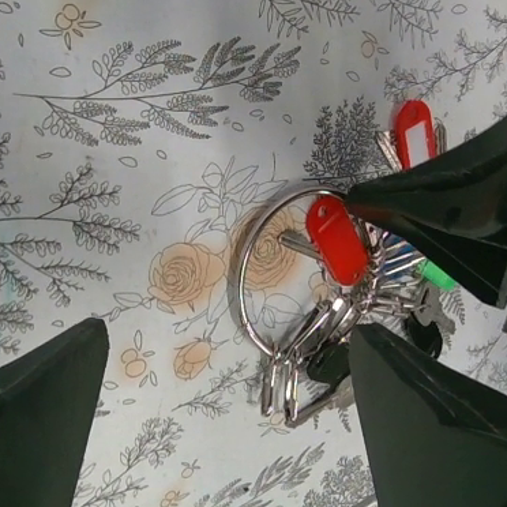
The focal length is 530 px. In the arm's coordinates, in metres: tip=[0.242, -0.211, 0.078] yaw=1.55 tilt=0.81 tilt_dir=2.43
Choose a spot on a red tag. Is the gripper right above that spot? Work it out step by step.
Red tag: at (331, 228)
Spot straight below the gripper: (129, 274)
Offset right in the picture ≈ 0.098 m
Offset up in the picture ≈ 0.008 m
Picture right, in the arm's axes = (cos(yaw), sin(yaw)) = (cos(1.55), sin(1.55)) = (0.021, 1.000)
Picture up, in the arm's axes = (-sin(yaw), cos(yaw)) = (-1.000, 0.021)
Move = offset right · picture right + offset up · picture up = 0.098 · (0.021, 1.000) + 0.008 · (-1.000, 0.021) = (-0.006, 0.098) m
Target = tip + move = (0.242, -0.211) + (-0.006, 0.098) = (0.236, -0.113) m
Length of the move = √((-0.006)² + 0.098²) = 0.098 m
Lined up (within 0.02 m)? 0.098 ≥ 0.02, so no
